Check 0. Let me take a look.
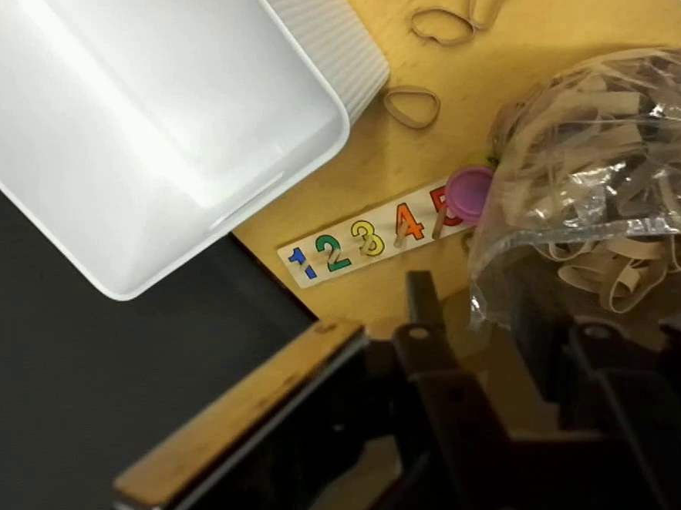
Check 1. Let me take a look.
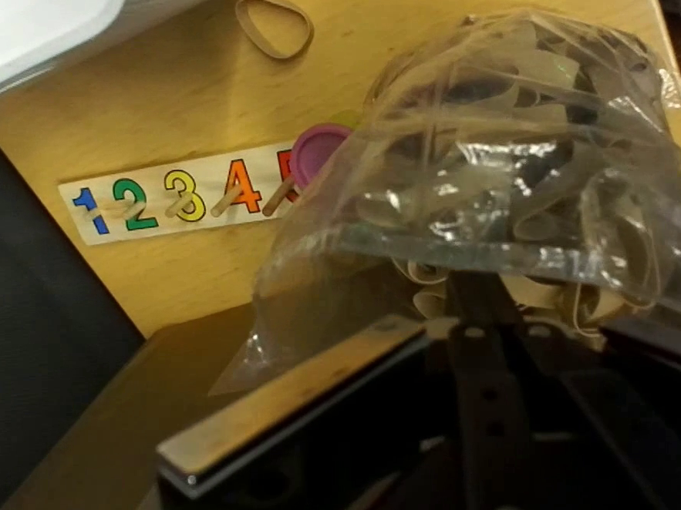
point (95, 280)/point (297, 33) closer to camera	point (297, 33)
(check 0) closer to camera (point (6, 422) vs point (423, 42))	point (423, 42)
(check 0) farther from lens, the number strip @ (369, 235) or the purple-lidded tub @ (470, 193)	number strip
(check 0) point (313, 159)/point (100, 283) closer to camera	point (313, 159)
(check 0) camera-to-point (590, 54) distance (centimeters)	43
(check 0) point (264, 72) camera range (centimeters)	53
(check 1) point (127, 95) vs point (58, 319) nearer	point (127, 95)
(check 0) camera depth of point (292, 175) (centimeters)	41
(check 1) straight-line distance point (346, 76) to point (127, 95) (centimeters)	16
